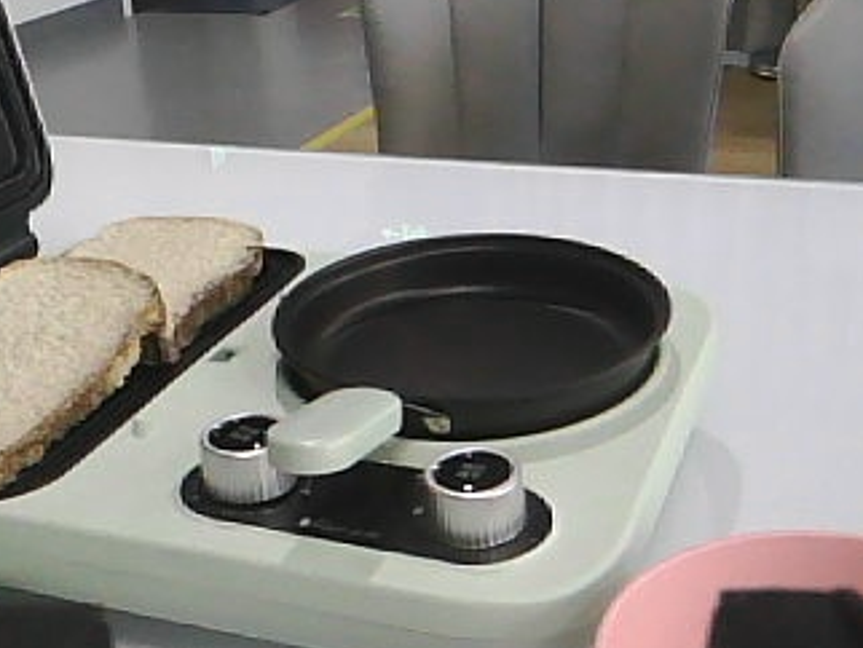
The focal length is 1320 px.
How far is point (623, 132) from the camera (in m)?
1.814
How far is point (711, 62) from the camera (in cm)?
168.4
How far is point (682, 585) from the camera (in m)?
0.403
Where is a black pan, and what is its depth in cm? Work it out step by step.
Pixel: (502, 333)
Endpoints: (274, 336), (660, 336)
Size in pixels = 660 - 274 = 386 px
Real size ≈ 15.6 cm
Depth = focal length · real size / size in pixels = 1320 · 15.6 / 386 = 53.3 cm
